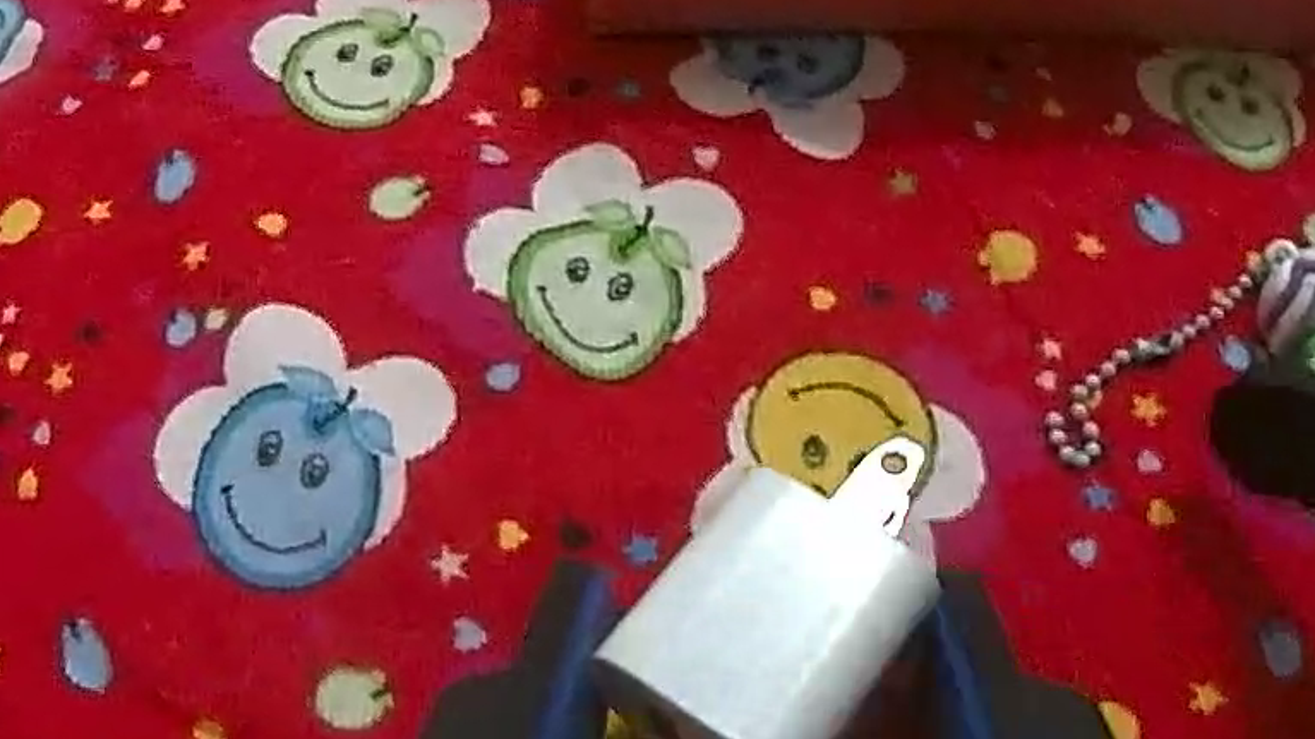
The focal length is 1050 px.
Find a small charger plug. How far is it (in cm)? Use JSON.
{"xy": [772, 660], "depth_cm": 10.0}
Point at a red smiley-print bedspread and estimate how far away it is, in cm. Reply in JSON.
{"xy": [323, 218], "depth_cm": 14.7}
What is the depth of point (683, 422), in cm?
14.1
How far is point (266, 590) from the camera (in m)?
0.118
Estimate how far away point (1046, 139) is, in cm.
17.4
